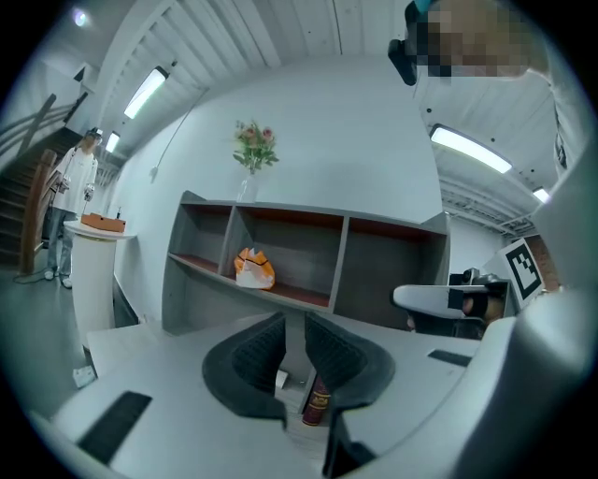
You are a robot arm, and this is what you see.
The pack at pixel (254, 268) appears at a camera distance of 0.336 metres.
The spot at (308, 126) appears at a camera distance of 0.544 metres.
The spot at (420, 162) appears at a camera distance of 0.402 metres.
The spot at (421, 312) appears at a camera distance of 0.116 metres.
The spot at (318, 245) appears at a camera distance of 0.448 metres.
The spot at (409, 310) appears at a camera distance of 0.128 metres.
